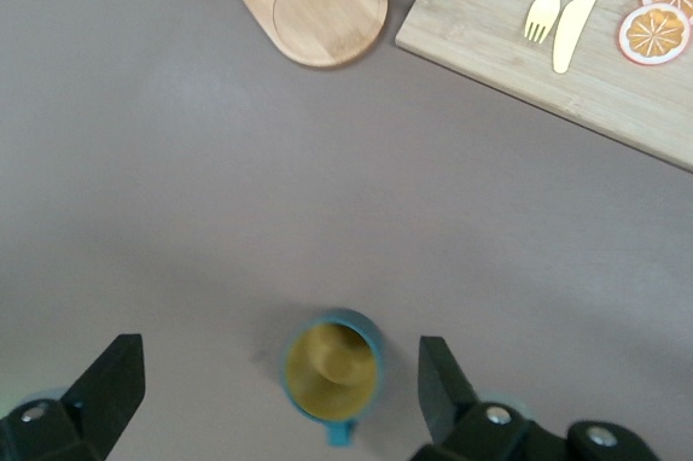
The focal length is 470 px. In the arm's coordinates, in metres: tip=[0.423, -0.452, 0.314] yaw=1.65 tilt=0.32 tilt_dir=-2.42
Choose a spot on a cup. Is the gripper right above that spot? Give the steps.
Cup: at (332, 371)
Going straight down, the gripper lands at: (363, 299)
Offset right in the image ~ -0.033 m
Offset up in the image ~ -0.069 m
Image right, in the arm's axes = (cos(yaw), sin(yaw)) = (cos(1.65), sin(1.65)) = (-0.079, 0.997)
Image up, in the arm's axes = (-sin(yaw), cos(yaw)) = (-0.997, -0.079)
Move = offset right * image right + offset up * image up = -0.033 * (-0.079, 0.997) + (-0.069) * (-0.997, -0.079) = (0.071, -0.027) m
Goal = tip + move = (0.423, -0.452) + (0.071, -0.027) = (0.494, -0.479) m
Length of the move = sqrt(0.071**2 + (-0.027)**2) = 0.076 m
Lined up (within 0.02 m)? 0.076 >= 0.02, so no
